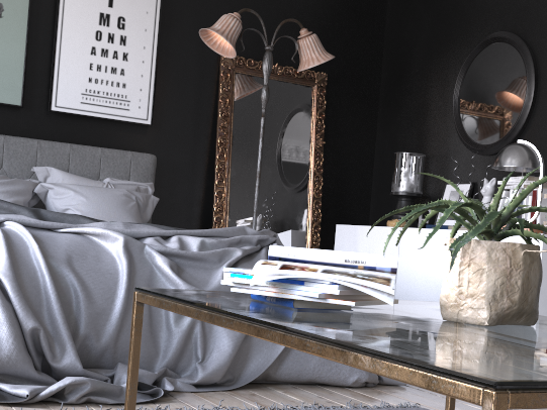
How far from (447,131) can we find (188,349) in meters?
3.67

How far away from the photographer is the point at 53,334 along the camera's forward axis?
3870 millimetres

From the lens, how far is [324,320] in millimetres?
1803

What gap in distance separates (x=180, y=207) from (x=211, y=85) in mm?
1027

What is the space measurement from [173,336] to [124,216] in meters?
2.22

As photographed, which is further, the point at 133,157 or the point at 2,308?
the point at 133,157

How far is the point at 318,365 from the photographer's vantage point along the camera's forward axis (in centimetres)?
442

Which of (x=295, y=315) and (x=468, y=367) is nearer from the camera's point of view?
(x=468, y=367)

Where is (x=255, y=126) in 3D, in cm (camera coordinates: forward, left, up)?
(748, 15, 64)

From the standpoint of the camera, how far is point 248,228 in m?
5.01

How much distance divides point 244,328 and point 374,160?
21.1 ft

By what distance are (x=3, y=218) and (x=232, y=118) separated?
129 inches

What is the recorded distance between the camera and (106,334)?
13.2 ft

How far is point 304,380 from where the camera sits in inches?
174

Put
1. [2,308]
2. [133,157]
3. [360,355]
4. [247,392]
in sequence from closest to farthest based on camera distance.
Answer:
[360,355] → [2,308] → [247,392] → [133,157]

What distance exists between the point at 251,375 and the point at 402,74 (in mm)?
4217

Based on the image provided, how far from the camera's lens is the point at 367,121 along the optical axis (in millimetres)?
8054

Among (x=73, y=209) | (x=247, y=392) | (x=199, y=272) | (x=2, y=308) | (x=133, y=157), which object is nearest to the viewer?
(x=2, y=308)

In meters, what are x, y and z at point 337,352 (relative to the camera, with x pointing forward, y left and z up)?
(1.45, -0.10, -0.24)

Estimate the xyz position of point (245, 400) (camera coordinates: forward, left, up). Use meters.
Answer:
(3.95, 0.13, -0.87)

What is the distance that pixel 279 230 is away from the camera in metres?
7.50

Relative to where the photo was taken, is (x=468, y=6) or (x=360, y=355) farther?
(x=468, y=6)

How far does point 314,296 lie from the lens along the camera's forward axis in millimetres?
1954
